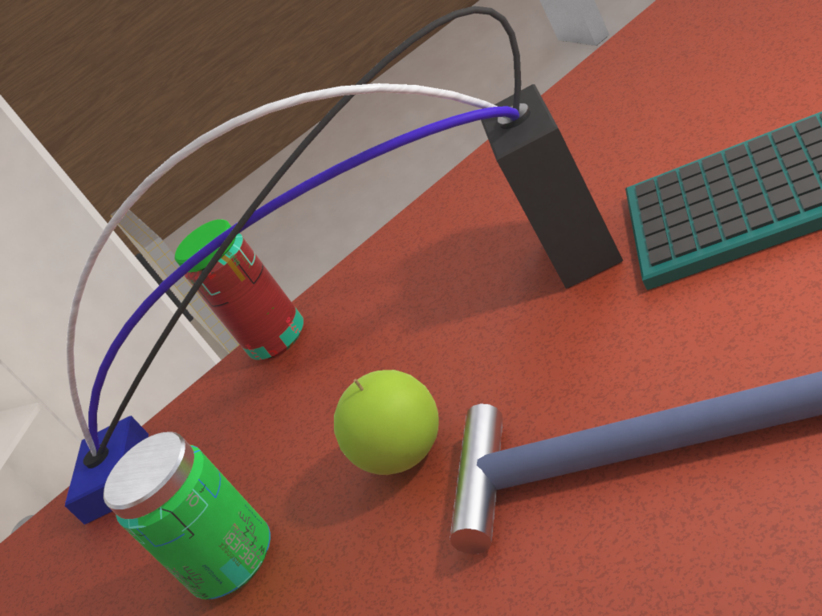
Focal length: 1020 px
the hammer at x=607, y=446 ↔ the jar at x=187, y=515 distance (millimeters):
290
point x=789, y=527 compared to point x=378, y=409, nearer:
point x=789, y=527
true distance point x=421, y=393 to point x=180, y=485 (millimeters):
179
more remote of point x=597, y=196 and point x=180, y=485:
point x=597, y=196
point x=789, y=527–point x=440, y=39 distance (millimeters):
3600
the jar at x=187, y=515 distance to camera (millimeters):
702
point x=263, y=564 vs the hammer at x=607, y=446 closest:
hammer at x=607, y=446
